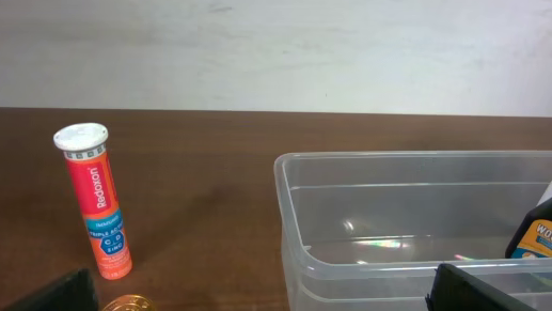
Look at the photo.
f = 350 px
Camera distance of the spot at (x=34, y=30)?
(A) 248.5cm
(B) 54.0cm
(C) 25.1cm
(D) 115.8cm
(B)
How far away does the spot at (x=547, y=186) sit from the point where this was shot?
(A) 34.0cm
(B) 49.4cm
(A)
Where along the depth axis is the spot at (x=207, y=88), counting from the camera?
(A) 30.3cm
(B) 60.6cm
(B)
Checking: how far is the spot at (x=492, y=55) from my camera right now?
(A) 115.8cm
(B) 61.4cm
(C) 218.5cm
(B)
